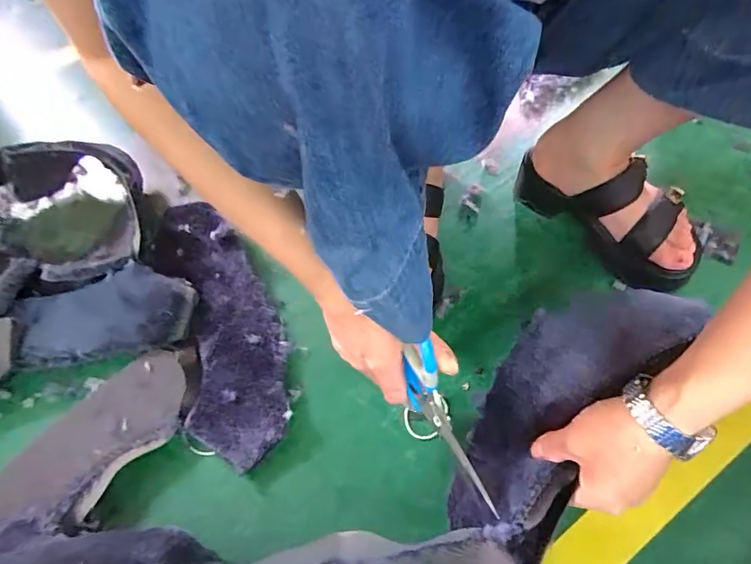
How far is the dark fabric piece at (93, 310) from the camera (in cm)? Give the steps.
Edges: (15, 348), (197, 295)
Physical size ≈ 19.7 cm
Size in pixels = √((197 - 15)² + (348 - 295)²) = 190 px
Focal length ≈ 470 px
Depth = focal length · physical size / size in pixels = 470 · 19.7 / 190 = 48.7 cm
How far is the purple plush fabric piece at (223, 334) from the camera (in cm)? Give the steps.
Edges: (194, 202), (252, 471)
Physical size ≈ 28.2 cm
Size in pixels = √((252 - 194)² + (471 - 202)²) = 275 px
Depth = focal length · physical size / size in pixels = 470 · 28.2 / 275 = 48.2 cm
